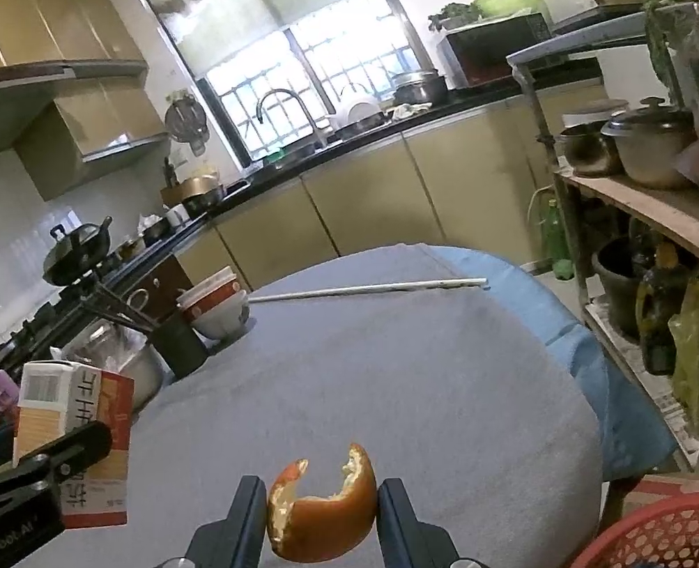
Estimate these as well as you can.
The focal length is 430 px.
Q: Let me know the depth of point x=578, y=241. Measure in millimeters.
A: 1028 mm
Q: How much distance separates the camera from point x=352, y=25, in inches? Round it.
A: 80 in
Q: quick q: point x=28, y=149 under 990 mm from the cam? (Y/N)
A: N
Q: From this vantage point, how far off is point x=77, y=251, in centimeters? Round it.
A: 125 cm
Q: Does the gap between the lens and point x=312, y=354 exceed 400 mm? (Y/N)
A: Y
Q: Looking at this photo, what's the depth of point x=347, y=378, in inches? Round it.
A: 19 in
